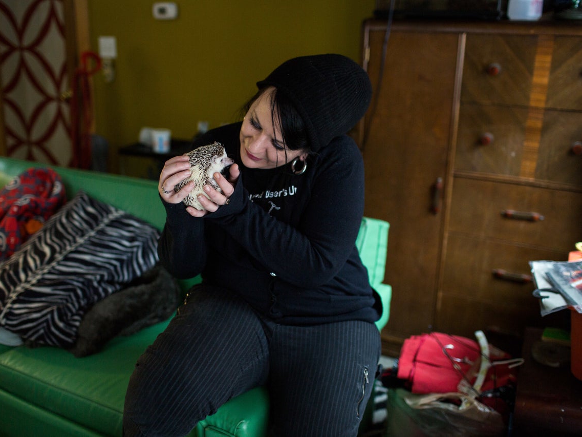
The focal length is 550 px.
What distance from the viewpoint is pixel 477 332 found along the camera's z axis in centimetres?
180

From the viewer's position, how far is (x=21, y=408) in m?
1.57

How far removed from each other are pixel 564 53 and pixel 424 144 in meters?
0.55

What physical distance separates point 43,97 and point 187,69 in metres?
1.26

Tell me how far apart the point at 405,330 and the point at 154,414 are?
1.47 meters

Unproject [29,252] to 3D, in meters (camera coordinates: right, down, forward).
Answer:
(-0.87, 0.11, 1.81)

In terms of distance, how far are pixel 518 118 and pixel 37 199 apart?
1.78 meters

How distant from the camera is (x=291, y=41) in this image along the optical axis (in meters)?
2.82

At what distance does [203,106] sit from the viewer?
3.21 m

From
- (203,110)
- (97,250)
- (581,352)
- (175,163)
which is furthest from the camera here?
(203,110)

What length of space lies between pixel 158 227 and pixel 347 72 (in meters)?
0.99

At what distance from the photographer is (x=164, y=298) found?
5.78 ft

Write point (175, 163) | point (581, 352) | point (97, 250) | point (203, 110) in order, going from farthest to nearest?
point (203, 110)
point (97, 250)
point (581, 352)
point (175, 163)

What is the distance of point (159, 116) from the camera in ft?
11.1

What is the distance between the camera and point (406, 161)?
2.18 meters

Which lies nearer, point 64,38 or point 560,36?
point 560,36

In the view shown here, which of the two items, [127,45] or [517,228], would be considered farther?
[127,45]

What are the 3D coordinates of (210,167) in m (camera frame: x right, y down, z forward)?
(-0.17, -0.11, 1.19)

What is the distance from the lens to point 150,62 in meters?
3.31

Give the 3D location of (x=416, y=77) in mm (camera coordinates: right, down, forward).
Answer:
(469, -526, 2076)

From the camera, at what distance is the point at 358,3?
8.52 ft

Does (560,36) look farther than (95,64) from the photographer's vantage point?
No

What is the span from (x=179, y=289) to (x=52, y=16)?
8.44ft
